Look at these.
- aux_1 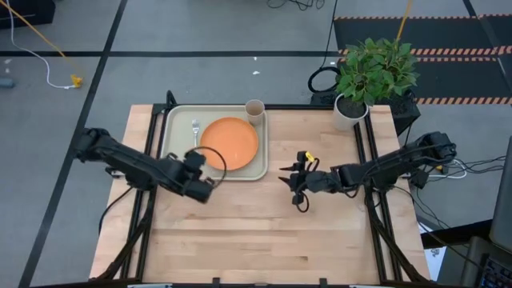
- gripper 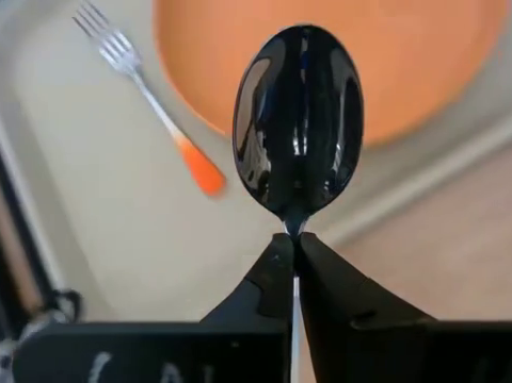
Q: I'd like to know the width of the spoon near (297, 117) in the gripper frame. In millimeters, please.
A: The breadth of the spoon near (297, 117) in the gripper frame is about 50 millimetres.
